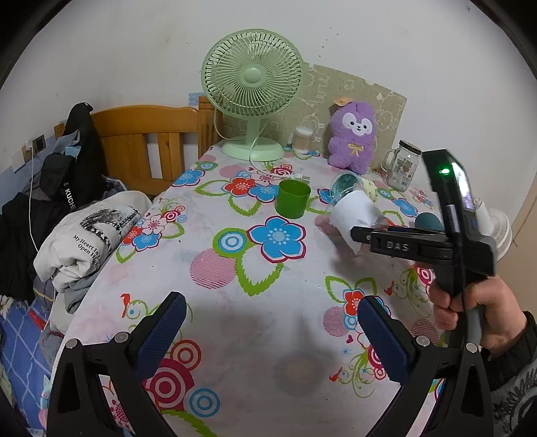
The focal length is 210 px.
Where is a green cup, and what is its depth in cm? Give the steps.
Pixel: (291, 207)
Edges: (277, 195), (307, 202)
Apparent size = sqrt((307 - 277)^2 + (202 - 195)^2) = 31 px
Physical size ≈ 4.8 cm
Depth = focal length * physical size / apparent size = 210 * 4.8 / 31 = 32.5 cm
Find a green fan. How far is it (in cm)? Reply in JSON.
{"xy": [252, 70], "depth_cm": 31.2}
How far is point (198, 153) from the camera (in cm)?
62.5
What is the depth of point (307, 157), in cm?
57.4
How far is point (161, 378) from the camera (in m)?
0.14
